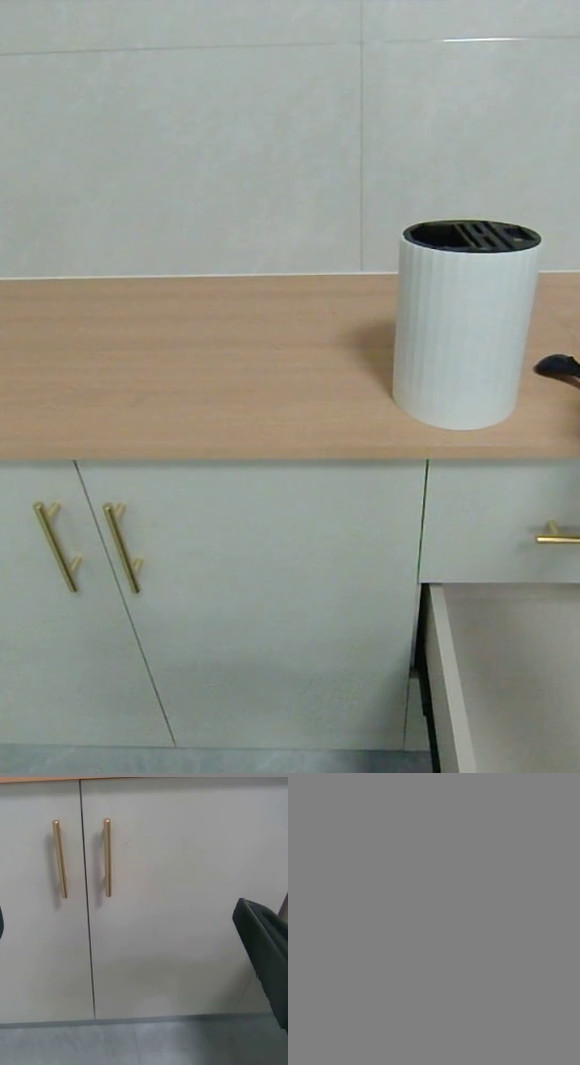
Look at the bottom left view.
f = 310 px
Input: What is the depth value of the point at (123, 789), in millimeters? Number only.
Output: 483
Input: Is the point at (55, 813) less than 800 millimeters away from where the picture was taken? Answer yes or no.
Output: Yes
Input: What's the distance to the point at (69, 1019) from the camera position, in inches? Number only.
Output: 33.6
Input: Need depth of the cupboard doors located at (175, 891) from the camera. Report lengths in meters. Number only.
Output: 0.626
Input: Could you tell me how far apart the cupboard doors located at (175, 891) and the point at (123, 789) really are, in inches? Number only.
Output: 8.9
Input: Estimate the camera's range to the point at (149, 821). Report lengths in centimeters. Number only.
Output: 52.4
